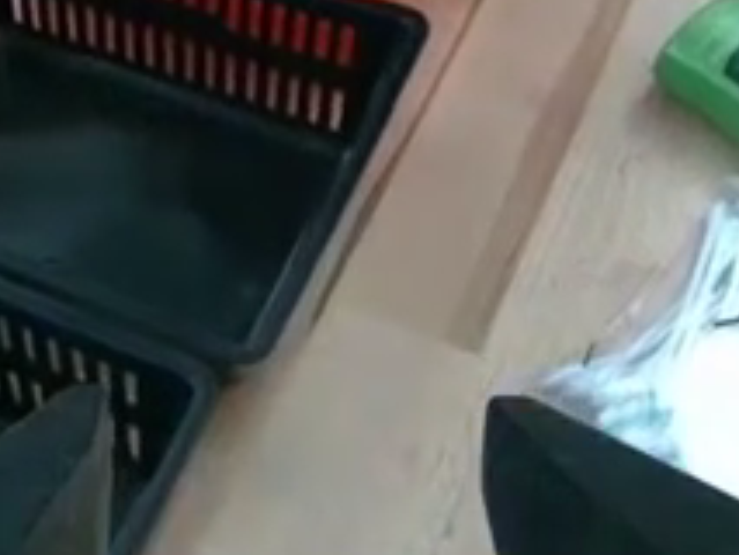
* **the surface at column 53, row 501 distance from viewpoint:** 8 cm
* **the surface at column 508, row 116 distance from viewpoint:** 35 cm
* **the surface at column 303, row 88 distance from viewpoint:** 33 cm
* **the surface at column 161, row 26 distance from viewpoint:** 33 cm
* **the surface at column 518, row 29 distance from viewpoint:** 37 cm
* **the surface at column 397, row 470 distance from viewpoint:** 29 cm
